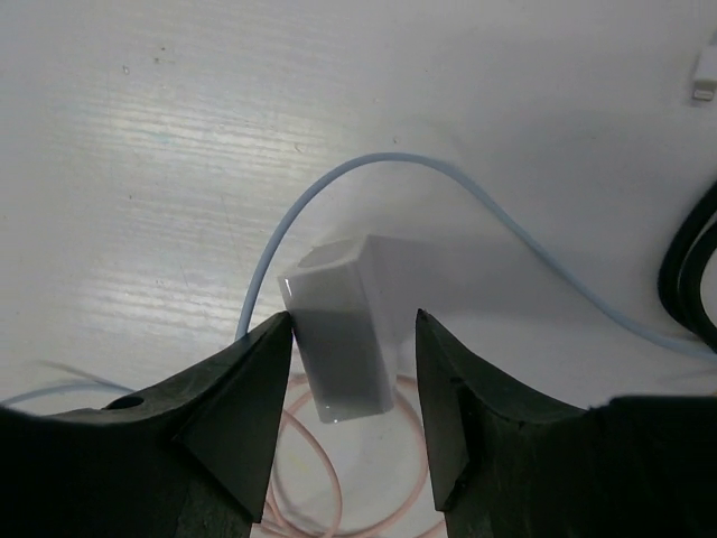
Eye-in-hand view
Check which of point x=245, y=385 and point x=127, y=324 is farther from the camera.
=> point x=127, y=324
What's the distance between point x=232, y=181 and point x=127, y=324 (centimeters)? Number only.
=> 8.8
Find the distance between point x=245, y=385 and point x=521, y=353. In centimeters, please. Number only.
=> 14.3
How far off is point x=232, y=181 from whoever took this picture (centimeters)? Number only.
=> 18.9
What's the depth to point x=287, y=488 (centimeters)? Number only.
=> 22.6
